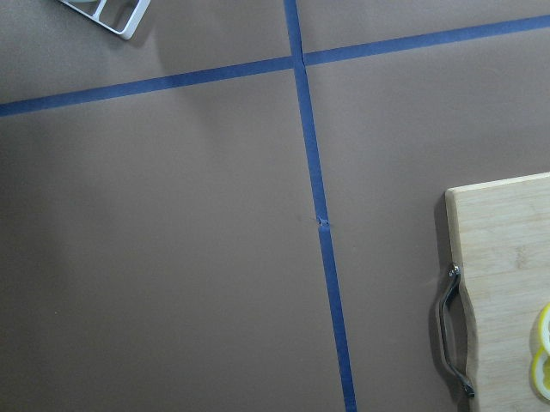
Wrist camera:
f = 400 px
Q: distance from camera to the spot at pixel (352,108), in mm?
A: Maybe 331 mm.
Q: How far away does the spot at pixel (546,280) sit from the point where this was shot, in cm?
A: Looks like 32.8 cm.
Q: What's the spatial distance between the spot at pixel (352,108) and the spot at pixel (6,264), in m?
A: About 0.323 m.
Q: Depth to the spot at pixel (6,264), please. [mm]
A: 341 mm.
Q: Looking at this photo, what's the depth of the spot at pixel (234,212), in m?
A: I'd estimate 0.338 m.
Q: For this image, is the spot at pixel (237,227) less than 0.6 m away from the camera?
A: Yep.
